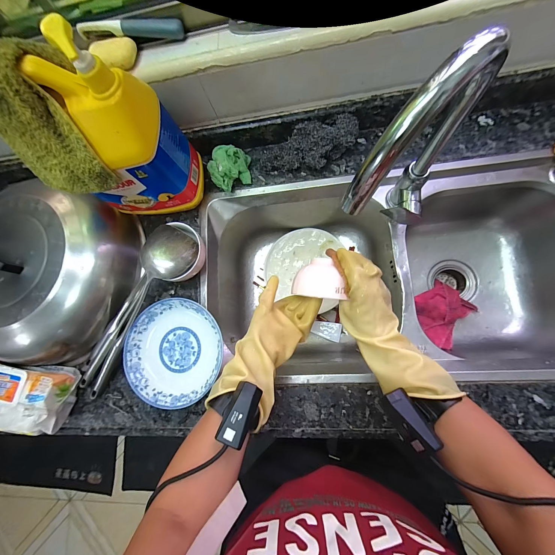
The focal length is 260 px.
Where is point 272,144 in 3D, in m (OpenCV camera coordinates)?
(-0.012, -0.289, 0.560)

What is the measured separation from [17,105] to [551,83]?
0.81m

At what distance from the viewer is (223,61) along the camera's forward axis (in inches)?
15.93

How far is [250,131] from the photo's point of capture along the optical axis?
1.714 ft

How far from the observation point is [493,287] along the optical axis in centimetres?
61.6

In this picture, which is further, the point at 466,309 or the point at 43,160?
the point at 466,309

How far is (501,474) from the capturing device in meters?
0.25

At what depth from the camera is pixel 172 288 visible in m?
0.54

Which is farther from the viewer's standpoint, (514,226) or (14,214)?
(514,226)

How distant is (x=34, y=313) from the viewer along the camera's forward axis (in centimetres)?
45.6

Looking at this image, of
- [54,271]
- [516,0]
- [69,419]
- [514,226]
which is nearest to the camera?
[516,0]

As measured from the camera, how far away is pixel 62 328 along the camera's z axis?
0.49m

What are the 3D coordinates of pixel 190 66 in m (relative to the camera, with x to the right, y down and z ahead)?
(-0.139, -0.337, 0.411)

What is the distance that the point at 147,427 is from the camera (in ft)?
1.61

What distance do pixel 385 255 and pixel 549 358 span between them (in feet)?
1.07

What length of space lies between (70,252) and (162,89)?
0.33m

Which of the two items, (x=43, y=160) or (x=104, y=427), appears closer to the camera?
(x=43, y=160)

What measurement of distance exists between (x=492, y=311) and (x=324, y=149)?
1.768 feet

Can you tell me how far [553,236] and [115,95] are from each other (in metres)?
0.79

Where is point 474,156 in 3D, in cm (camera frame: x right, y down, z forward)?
(37.3, -23.1, 48.9)

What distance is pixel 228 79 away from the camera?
0.44 m

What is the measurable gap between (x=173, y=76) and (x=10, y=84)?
0.21 m

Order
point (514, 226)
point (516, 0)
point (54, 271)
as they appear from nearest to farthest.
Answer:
point (516, 0)
point (54, 271)
point (514, 226)
